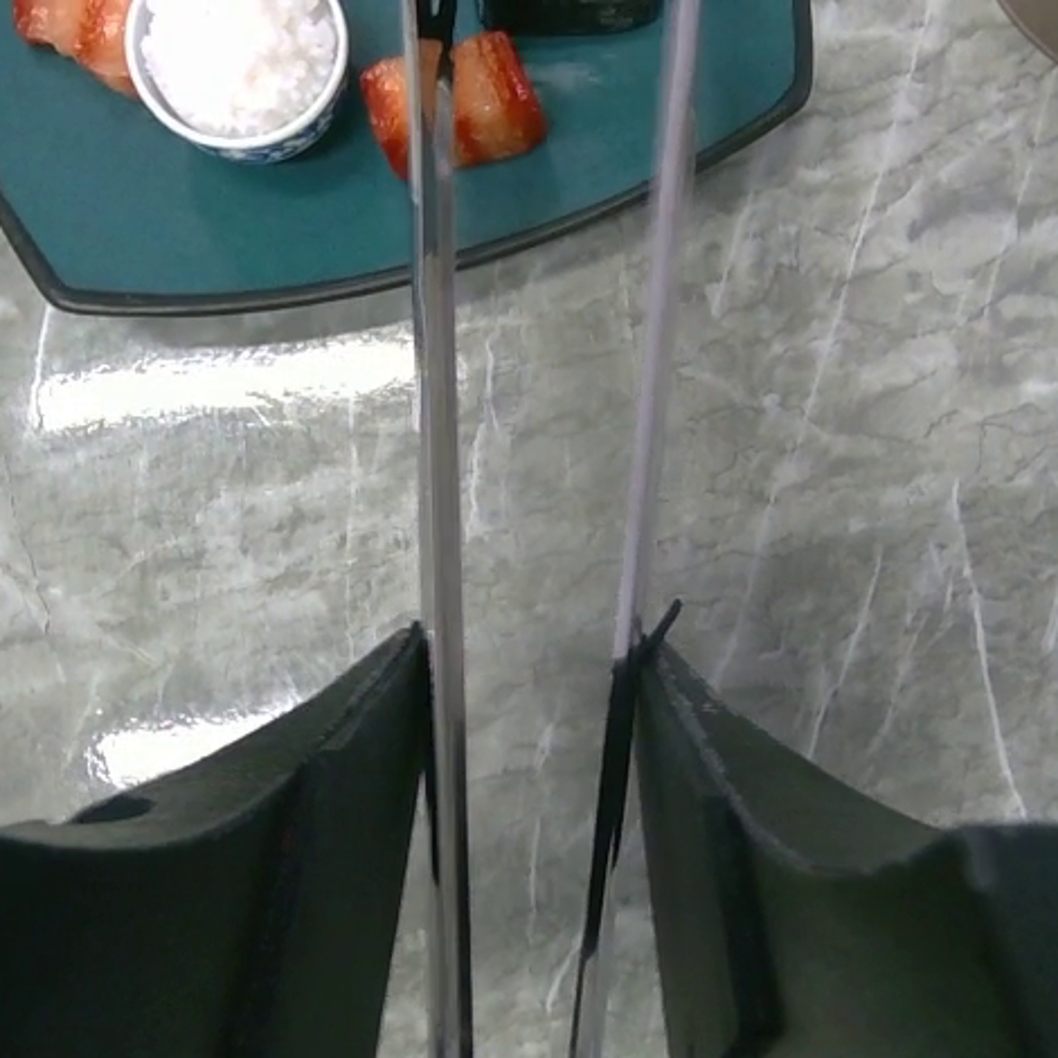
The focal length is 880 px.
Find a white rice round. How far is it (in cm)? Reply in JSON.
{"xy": [241, 68], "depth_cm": 16.8}
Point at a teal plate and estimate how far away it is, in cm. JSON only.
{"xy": [127, 223], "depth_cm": 18.2}
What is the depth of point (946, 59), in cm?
21.1
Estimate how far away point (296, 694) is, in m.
0.211
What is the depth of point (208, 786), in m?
0.082
